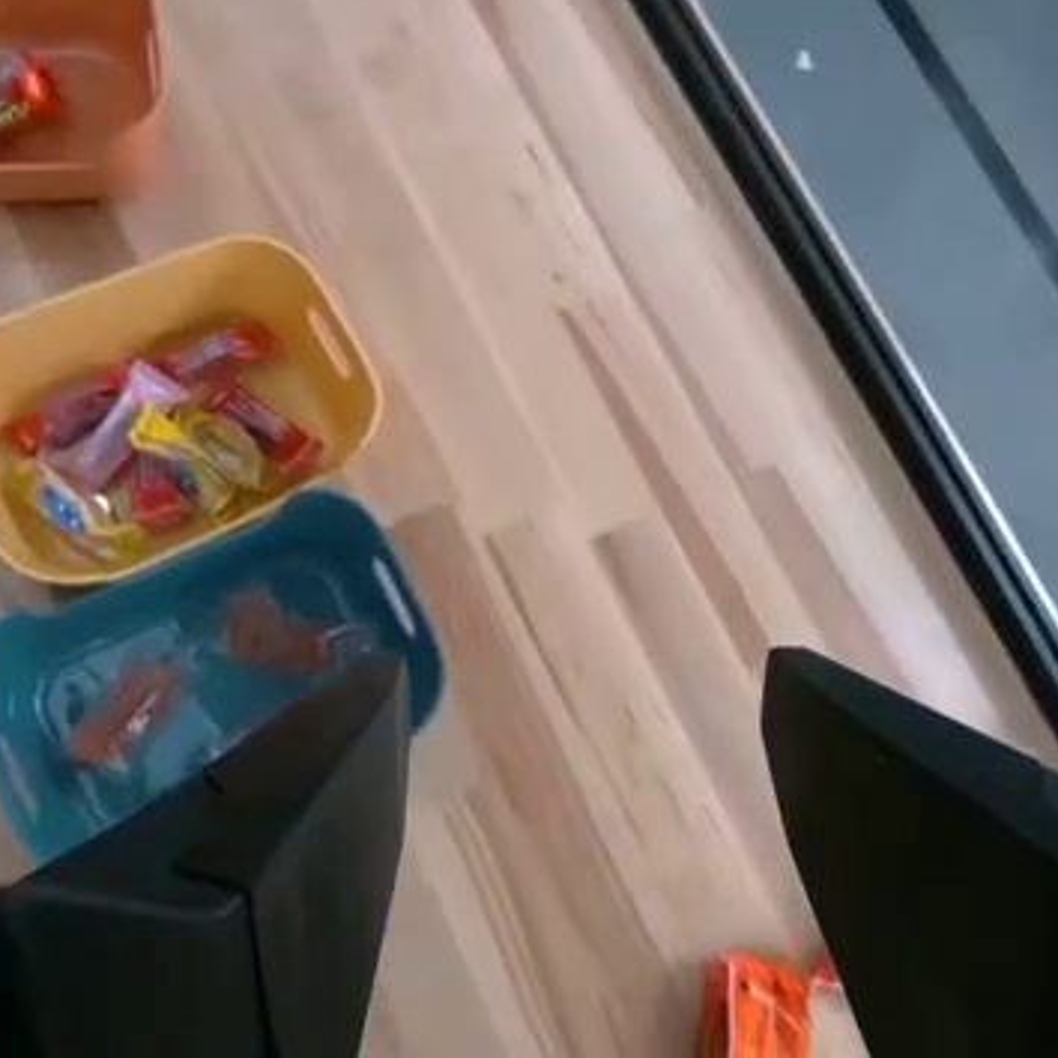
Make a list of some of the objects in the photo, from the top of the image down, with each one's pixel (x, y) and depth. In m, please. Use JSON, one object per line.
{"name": "red wrapped candy", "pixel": [231, 351], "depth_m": 0.425}
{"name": "red wrapped candy", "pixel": [70, 413], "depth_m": 0.400}
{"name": "yellow wrapped candy", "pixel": [225, 443], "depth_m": 0.413}
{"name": "pink wrapped candy", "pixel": [106, 449], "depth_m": 0.395}
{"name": "red wrapped candy", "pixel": [294, 452], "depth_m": 0.420}
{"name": "yellow wrapped candy", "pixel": [204, 467], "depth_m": 0.402}
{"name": "red wrapped candy", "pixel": [162, 503], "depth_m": 0.401}
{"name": "yellow wrapped candy", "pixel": [94, 524], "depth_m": 0.388}
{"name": "brown wrapped candy", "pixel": [261, 635], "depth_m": 0.402}

